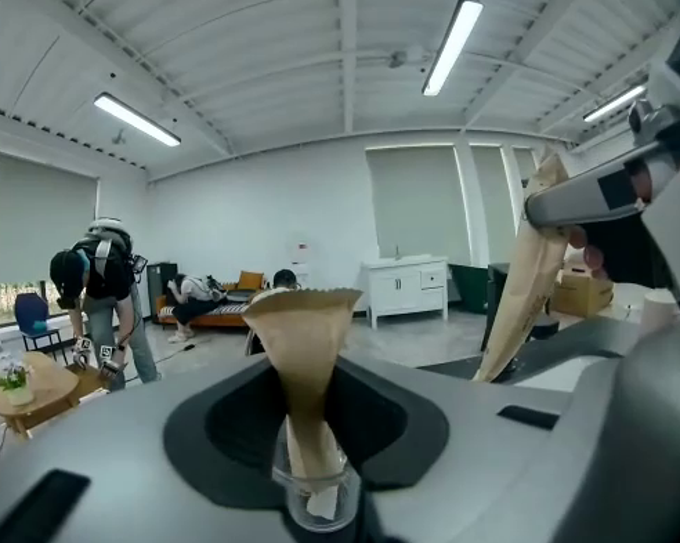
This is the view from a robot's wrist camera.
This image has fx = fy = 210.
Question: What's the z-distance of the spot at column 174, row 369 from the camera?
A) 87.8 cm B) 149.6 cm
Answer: B

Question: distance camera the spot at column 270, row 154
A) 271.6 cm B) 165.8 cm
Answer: A

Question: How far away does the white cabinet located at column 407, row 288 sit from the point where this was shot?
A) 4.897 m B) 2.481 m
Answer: B

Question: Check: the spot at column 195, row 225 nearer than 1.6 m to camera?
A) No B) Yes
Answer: A

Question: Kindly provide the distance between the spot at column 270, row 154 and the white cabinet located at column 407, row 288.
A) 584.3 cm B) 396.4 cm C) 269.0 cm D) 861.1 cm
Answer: C

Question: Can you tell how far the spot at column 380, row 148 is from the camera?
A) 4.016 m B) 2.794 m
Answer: B

